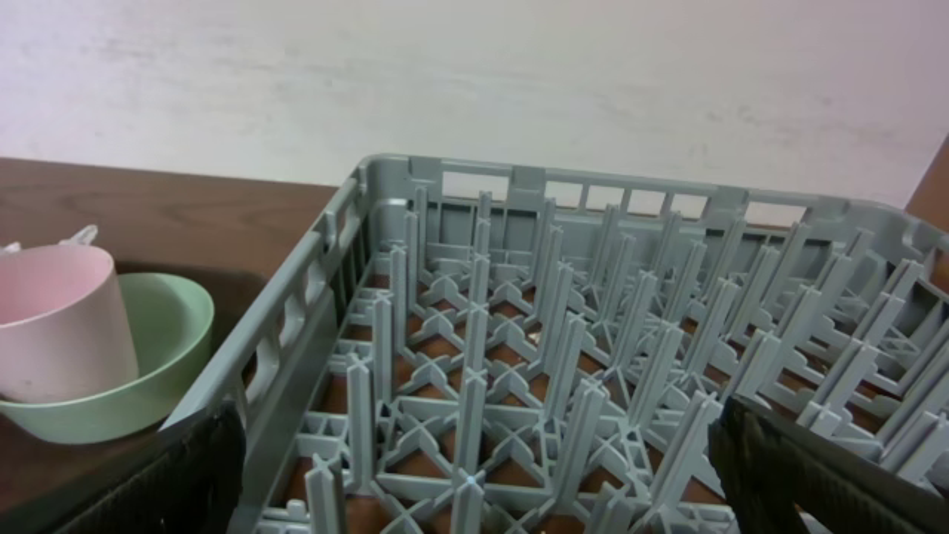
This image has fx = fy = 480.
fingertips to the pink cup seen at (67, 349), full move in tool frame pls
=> 202mm to the left / 66mm down / 126mm forward.
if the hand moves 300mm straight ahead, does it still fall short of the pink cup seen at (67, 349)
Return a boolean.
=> False
